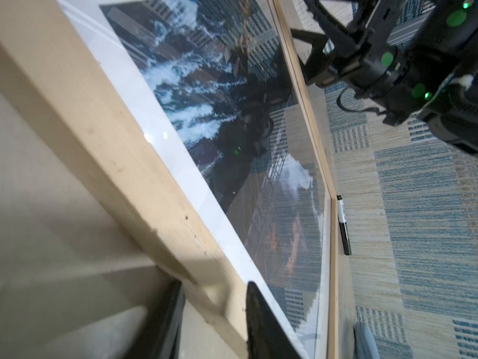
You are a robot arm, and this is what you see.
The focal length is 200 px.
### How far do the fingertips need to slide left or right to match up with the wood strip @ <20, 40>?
4.7 centimeters left

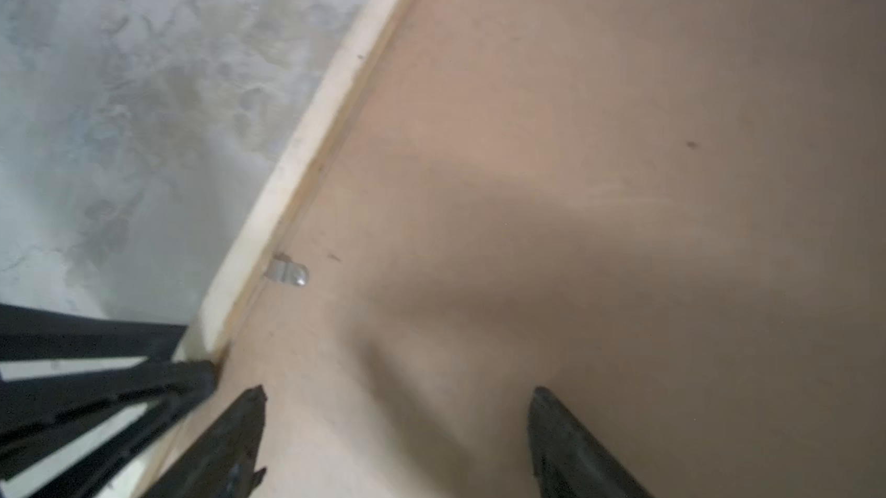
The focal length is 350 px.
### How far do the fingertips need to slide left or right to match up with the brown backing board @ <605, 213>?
6.8 centimeters right

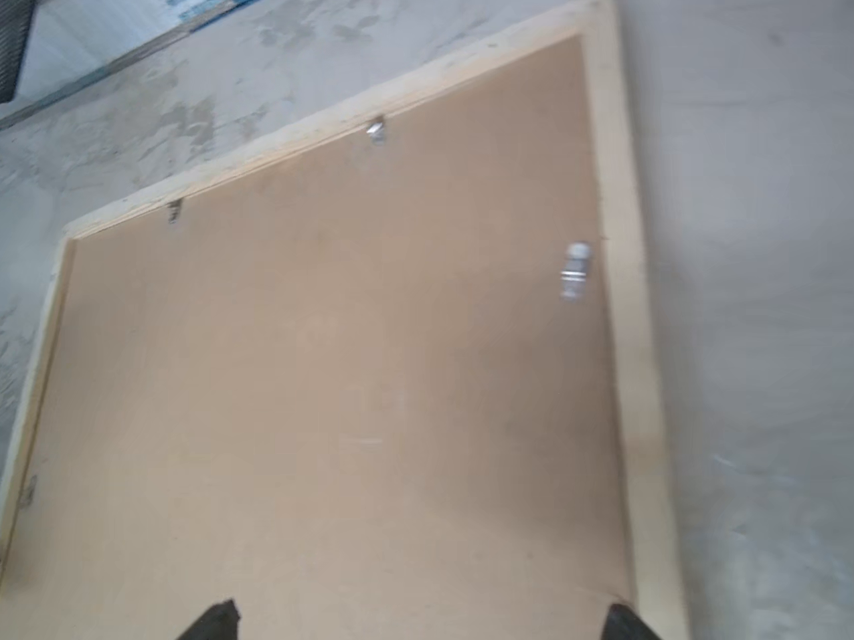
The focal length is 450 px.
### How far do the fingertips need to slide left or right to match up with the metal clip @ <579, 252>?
7.3 centimeters right

